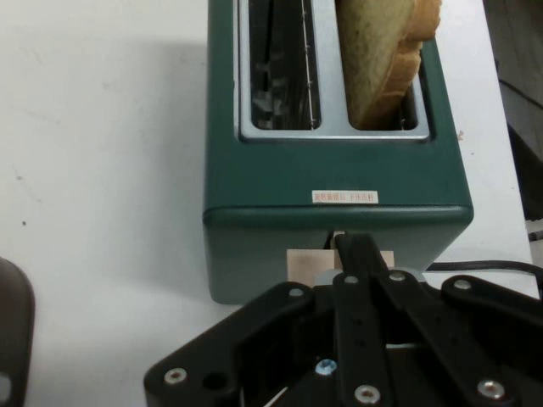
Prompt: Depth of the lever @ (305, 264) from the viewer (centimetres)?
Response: 21.6 centimetres from the camera.

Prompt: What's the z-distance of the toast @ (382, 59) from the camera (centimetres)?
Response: It's 26.2 centimetres away.

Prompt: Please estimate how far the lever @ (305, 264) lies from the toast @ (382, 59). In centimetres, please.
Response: Straight line: 11.7 centimetres.

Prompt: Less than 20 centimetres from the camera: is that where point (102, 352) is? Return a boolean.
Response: False

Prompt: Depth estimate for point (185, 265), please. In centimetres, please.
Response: Roughly 37.4 centimetres from the viewpoint.

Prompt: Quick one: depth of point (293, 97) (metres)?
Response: About 0.353 metres.

